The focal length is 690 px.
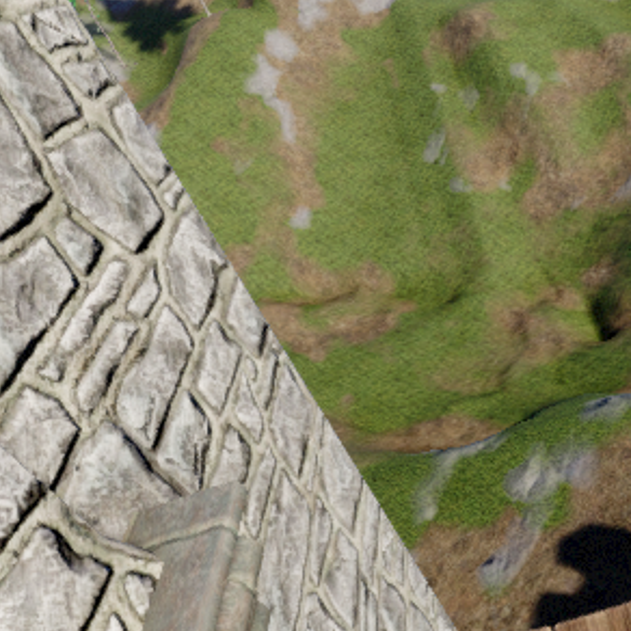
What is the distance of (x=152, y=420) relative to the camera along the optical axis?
3.90m

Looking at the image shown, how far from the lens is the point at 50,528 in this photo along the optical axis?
9.08 feet

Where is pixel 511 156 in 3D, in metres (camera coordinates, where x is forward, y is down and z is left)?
(48.98, -11.85, -14.63)

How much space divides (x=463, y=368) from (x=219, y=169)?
26.2 m

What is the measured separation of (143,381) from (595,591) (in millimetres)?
20971

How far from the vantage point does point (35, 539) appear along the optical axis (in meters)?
2.69

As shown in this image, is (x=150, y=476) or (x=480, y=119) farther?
(x=480, y=119)

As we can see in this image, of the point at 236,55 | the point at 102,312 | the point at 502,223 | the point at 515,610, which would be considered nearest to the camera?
the point at 102,312

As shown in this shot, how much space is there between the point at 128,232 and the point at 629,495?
22.8 meters

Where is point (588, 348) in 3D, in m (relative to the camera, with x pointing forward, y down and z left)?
(36.24, 1.85, -15.18)

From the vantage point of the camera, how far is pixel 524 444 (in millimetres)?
26880

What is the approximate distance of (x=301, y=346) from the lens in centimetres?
4301

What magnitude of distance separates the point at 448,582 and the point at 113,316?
73.9ft

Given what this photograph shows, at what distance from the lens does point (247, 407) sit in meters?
4.92

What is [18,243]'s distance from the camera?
3.42 metres

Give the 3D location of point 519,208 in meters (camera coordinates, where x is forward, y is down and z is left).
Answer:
(46.56, -7.58, -14.50)

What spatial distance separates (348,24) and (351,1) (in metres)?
2.99

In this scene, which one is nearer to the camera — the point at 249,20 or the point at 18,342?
the point at 18,342

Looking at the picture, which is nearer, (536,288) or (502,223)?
(536,288)

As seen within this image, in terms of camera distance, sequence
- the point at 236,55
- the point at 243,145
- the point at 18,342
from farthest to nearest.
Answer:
the point at 236,55 → the point at 243,145 → the point at 18,342

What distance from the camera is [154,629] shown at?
286 cm

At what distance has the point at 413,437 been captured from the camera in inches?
1344

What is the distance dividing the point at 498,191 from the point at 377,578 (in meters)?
45.0
